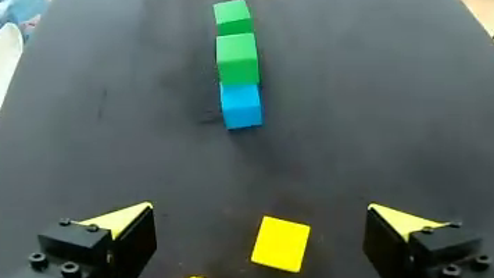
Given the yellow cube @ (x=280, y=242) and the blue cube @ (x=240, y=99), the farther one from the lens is the blue cube.
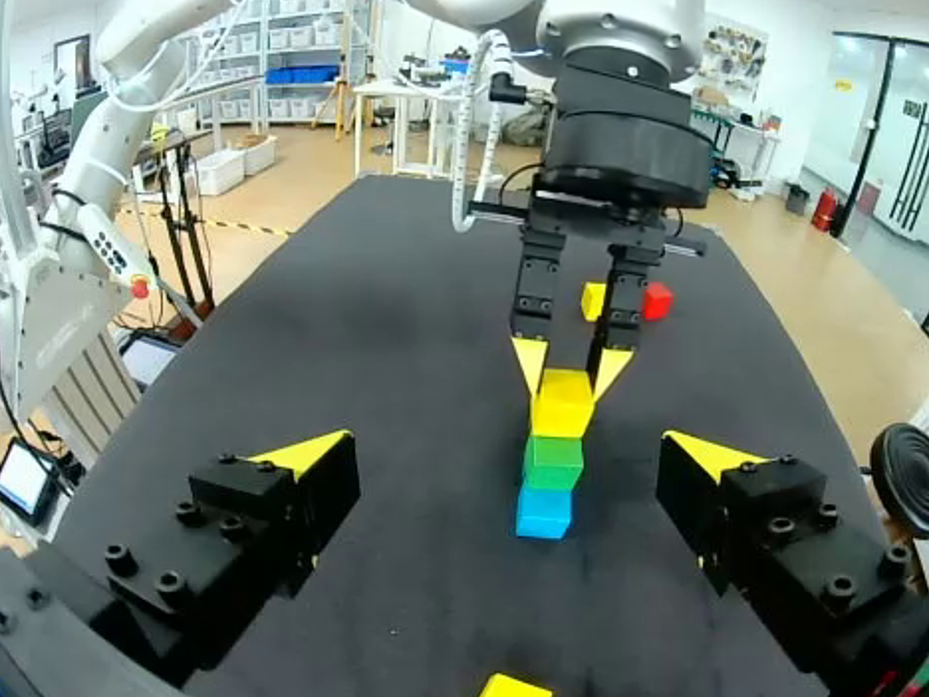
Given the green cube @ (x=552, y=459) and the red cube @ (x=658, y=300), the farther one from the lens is the red cube.
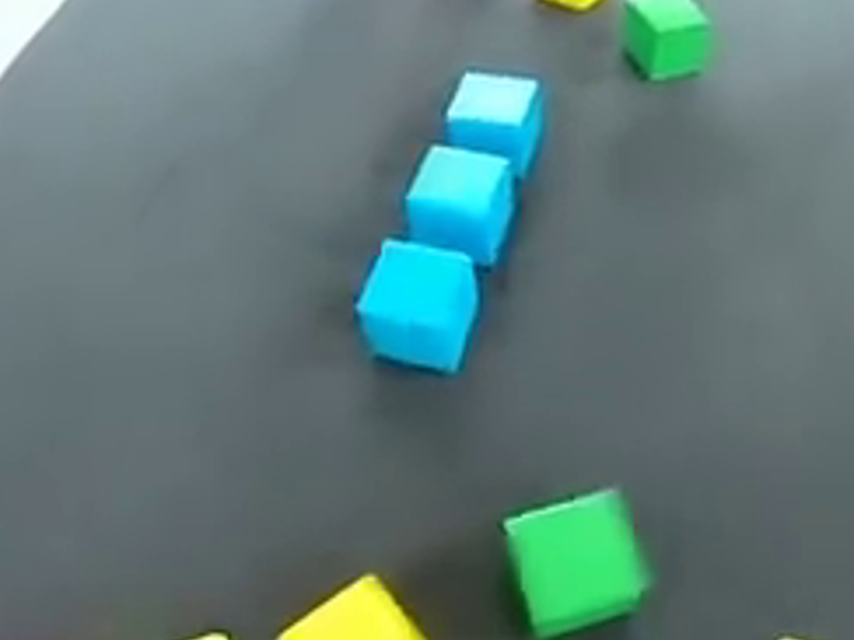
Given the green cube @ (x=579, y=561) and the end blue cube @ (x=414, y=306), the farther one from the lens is the end blue cube.
